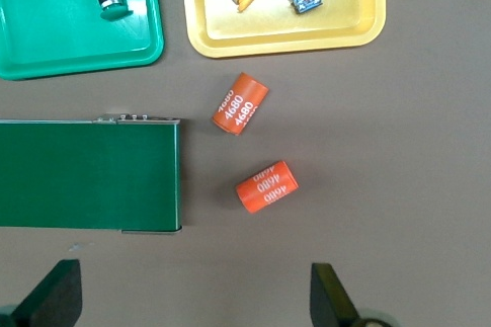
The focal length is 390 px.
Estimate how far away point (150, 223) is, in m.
0.538
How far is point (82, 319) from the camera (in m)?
0.646
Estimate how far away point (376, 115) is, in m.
0.563
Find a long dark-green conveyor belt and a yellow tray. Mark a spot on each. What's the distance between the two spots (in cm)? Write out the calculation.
Long dark-green conveyor belt: at (31, 174), depth: about 52.8 cm
Yellow tray: at (304, 32), depth: about 54.6 cm
Difference in the image plane: about 42.0 cm
Depth difference = 54.6 - 52.8 = 1.8 cm
Distance = sqrt(difference in the image plane^2 + depth difference^2) = sqrt(42.0^2 + 1.8^2) = 42.0 cm
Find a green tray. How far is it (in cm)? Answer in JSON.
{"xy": [52, 37], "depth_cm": 56.1}
